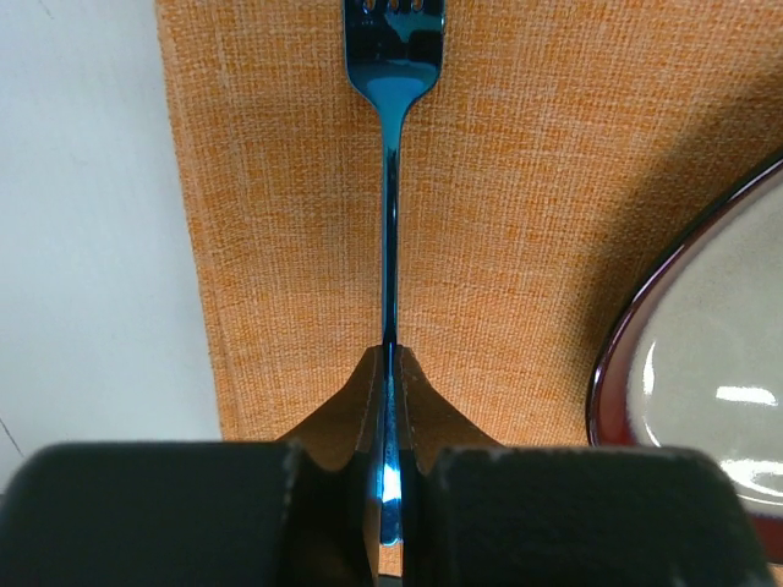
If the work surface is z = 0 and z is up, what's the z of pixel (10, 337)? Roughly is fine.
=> 0 millimeters.
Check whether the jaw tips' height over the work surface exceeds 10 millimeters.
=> Yes.
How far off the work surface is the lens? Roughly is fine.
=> 131 millimeters.
